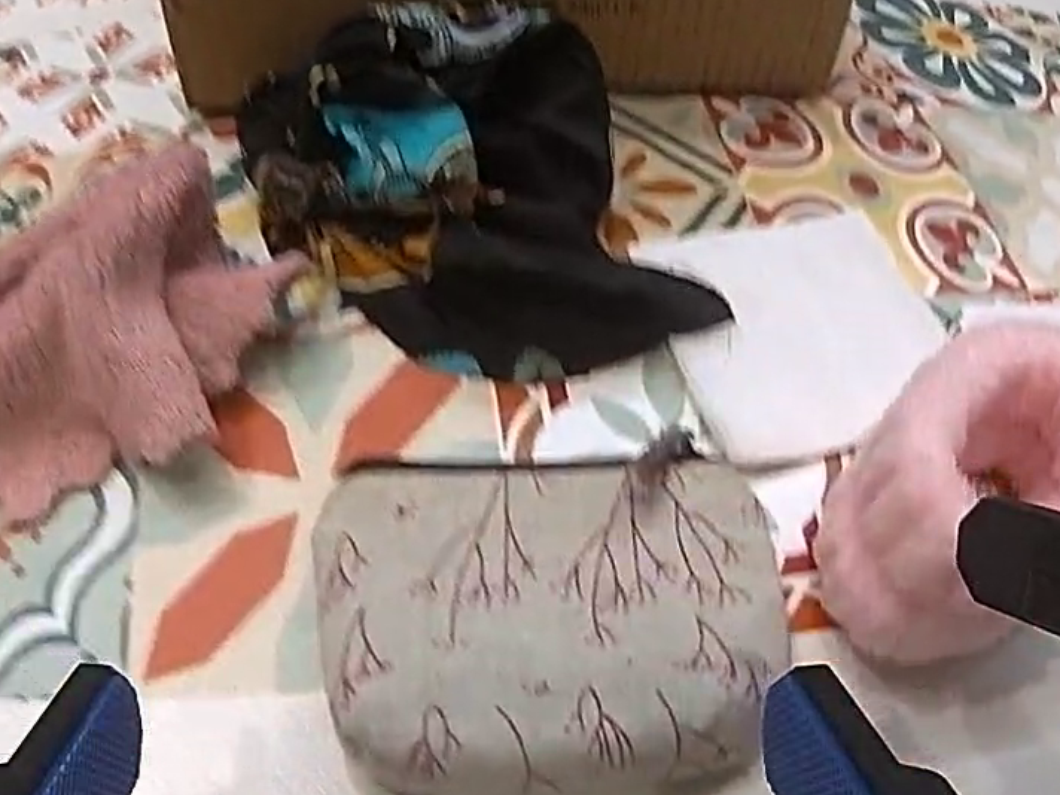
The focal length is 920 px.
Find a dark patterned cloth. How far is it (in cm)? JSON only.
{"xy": [432, 155], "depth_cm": 22.8}
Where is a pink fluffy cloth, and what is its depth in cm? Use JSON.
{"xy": [1020, 410], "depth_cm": 18.1}
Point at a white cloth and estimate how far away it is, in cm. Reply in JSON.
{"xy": [829, 329], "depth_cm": 23.8}
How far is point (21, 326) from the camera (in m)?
0.205
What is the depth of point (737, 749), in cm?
16.7
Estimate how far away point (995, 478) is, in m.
0.196
